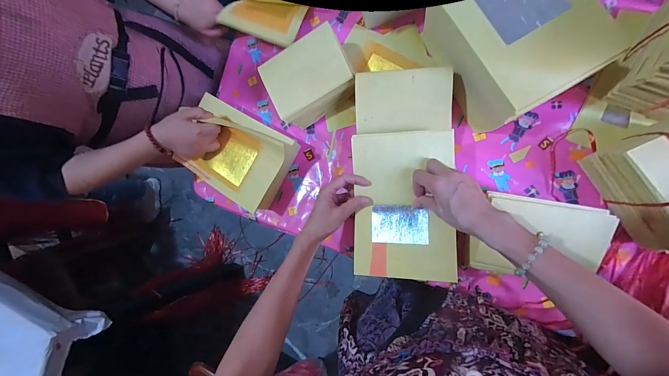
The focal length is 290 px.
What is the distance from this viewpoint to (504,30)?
0.421m

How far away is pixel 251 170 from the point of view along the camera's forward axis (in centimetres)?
57.9

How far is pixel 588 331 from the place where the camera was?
0.936ft

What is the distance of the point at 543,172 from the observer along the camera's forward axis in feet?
1.690

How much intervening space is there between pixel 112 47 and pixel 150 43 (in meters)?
0.085

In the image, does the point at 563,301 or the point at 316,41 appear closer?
the point at 563,301

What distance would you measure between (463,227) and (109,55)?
664mm

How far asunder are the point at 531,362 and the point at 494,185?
0.331 m

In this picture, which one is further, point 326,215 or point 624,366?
point 326,215

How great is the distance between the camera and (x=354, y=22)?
2.024ft

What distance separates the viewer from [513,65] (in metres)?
0.414

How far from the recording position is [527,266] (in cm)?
32.6

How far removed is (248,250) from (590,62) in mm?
1435

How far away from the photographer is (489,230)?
35.4 cm

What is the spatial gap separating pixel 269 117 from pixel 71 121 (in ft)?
1.140

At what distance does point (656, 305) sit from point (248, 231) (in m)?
1.412

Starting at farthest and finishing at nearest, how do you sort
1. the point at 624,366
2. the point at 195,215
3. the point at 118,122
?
the point at 195,215, the point at 118,122, the point at 624,366

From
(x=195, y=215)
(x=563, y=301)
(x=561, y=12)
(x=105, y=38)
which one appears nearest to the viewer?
(x=563, y=301)

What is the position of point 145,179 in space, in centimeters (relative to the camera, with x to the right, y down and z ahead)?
(-99.4, -4.4, 153.6)

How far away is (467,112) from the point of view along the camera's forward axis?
54.8cm

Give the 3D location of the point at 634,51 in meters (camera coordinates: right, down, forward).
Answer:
(0.484, -0.220, 0.471)

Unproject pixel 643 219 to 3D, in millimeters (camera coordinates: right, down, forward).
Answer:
(444, 45, 420)

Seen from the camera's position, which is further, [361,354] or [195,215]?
[195,215]
